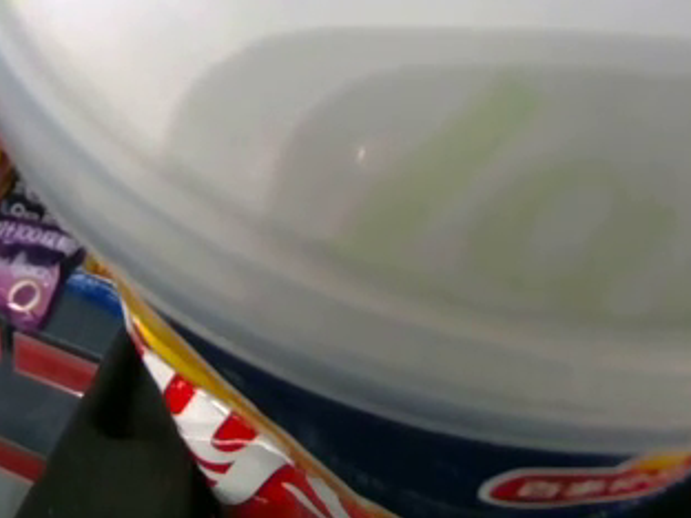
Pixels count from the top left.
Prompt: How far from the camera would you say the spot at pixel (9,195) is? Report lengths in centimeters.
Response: I'd estimate 72.0 centimeters.

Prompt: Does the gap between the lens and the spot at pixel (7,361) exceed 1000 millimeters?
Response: No.

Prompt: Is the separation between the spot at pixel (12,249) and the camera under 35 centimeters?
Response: No.

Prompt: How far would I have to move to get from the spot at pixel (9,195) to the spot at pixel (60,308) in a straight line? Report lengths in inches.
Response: Just about 5.8 inches.

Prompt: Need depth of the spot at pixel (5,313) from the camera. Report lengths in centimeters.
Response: It's 65.4 centimeters away.

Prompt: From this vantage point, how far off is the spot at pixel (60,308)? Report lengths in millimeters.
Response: It's roughly 664 millimeters from the lens.

